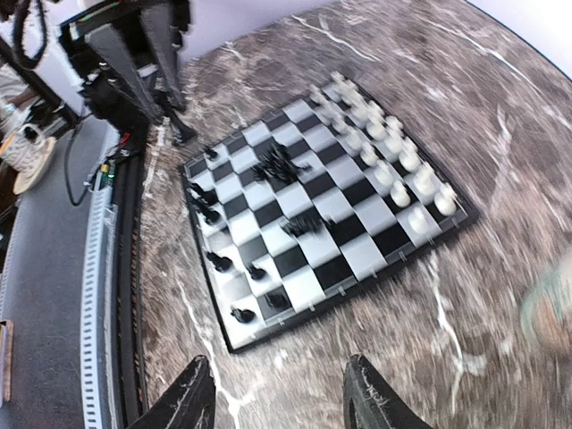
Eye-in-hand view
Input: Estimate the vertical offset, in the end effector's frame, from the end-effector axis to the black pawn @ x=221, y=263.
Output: down by 9.4 centimeters
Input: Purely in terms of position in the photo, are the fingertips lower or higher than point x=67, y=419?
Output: higher
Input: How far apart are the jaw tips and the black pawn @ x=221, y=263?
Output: around 23.0 centimeters
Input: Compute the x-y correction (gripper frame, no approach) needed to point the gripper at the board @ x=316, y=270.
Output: right by 3.6 centimeters, down by 8.5 centimeters
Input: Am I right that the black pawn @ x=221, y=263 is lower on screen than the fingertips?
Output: no
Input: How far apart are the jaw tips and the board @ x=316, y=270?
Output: around 19.9 centimeters
